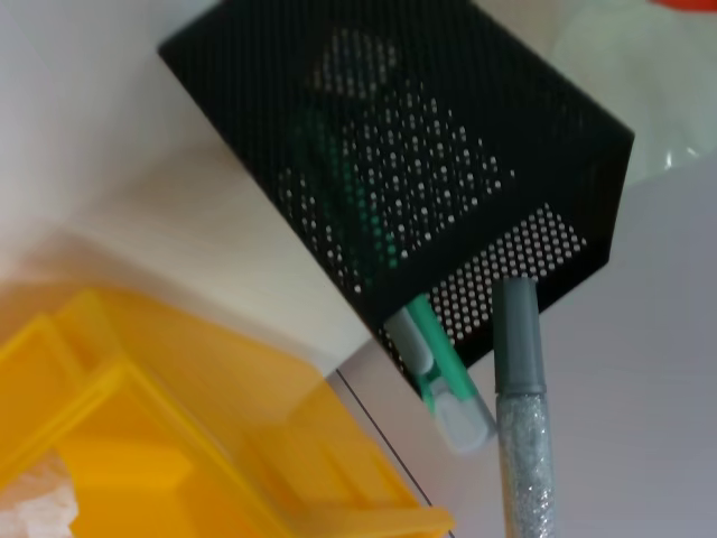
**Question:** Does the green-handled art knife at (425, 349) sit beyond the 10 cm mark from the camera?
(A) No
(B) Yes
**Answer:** B

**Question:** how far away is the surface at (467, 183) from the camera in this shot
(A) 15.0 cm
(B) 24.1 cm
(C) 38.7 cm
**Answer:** A

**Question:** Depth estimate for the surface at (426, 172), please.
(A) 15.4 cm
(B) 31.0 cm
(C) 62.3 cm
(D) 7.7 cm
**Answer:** A

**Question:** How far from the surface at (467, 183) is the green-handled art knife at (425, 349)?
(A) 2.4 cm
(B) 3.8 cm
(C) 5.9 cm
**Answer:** C

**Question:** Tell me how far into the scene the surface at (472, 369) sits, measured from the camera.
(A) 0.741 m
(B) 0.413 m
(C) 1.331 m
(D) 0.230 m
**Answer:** B

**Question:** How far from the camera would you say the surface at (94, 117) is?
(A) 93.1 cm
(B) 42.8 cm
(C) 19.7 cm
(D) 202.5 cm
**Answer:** C

